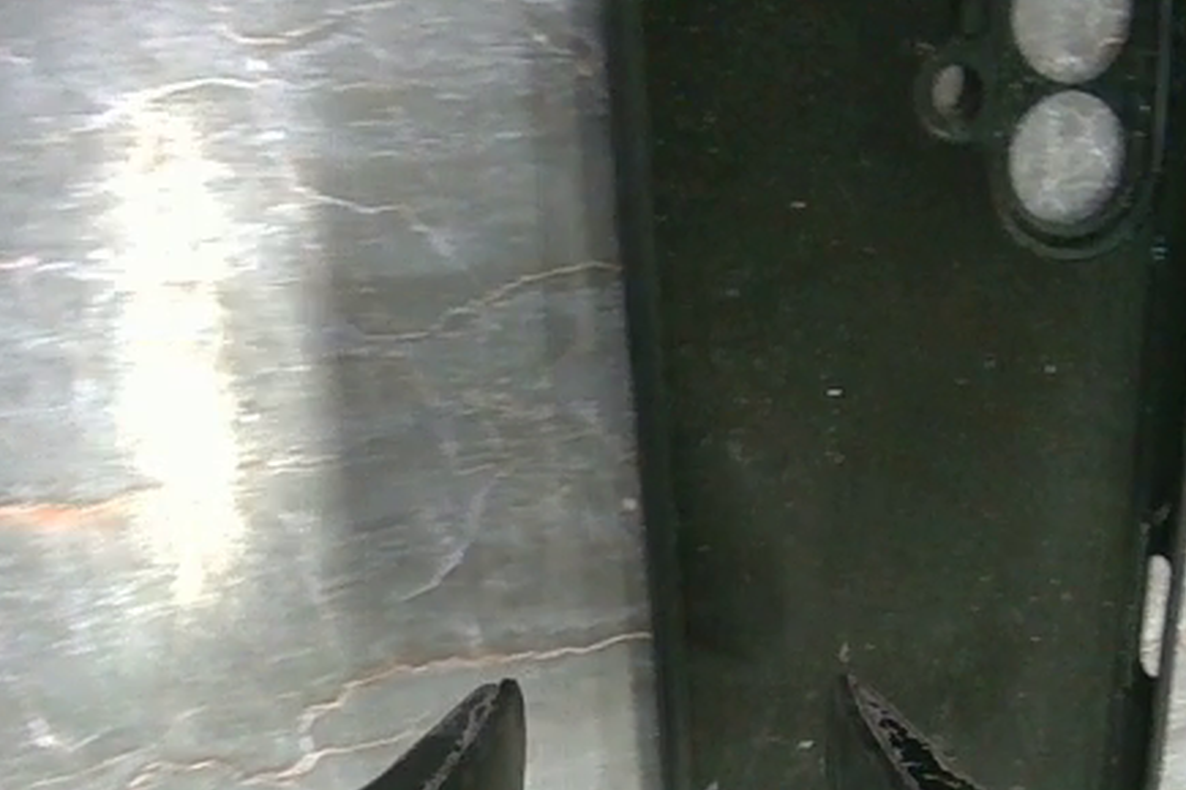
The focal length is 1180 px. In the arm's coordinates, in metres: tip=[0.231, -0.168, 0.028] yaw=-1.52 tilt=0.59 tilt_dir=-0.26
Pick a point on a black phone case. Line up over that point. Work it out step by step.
Black phone case: pixel (914, 358)
Where the gripper would land: (652, 664)
Error right in the image ≈ 0.035 m
Error up in the image ≈ 0.042 m
Image right, in the arm's axes = (cos(yaw), sin(yaw)) = (cos(-1.52), sin(-1.52)) = (0.051, -0.999)
Image up, in the arm's axes = (-sin(yaw), cos(yaw)) = (0.999, 0.051)
Move = error right × image right + error up × image up = 0.035 × (0.051, -0.999) + 0.042 × (0.999, 0.051) = (0.044, -0.033) m
New position = tip + move = (0.231, -0.168) + (0.044, -0.033) = (0.275, -0.201) m
Distance to move = √(0.044² + (-0.033)²) = 0.055 m
Lined up to begin with (within 0.02 m)? 0.055 ≥ 0.02, so no
